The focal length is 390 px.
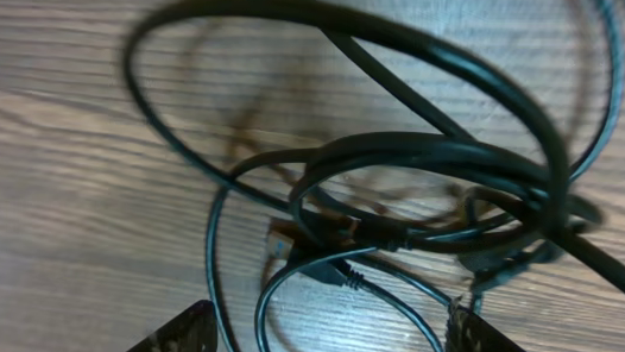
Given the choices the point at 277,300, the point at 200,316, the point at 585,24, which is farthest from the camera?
the point at 277,300

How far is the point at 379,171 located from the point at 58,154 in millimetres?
148

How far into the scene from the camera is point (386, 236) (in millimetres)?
179

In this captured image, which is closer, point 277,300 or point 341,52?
point 341,52

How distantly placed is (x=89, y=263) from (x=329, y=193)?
12.6cm

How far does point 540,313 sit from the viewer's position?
19.0 cm

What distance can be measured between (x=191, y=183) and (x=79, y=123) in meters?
0.056

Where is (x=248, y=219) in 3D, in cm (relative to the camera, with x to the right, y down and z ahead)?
(-3.0, 2.1, 18.7)

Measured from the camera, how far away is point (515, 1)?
15.5cm

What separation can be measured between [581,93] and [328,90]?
11.1 centimetres

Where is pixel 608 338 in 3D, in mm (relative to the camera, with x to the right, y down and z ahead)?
(158, 86, 191)

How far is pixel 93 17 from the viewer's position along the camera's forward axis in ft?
0.553

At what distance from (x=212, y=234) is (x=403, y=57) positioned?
120mm

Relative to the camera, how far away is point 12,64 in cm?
17.6

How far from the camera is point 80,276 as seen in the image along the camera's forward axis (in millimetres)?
201

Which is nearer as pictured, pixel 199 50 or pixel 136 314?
pixel 199 50

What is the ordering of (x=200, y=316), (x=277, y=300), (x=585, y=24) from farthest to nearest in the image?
1. (x=277, y=300)
2. (x=585, y=24)
3. (x=200, y=316)

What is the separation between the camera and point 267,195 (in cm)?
18.3

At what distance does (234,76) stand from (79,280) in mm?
132

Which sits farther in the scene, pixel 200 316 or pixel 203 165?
pixel 203 165

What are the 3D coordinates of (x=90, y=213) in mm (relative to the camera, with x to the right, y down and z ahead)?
(-106, 18, 192)

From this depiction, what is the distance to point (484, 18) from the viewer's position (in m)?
0.157

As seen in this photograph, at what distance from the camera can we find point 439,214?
0.590ft
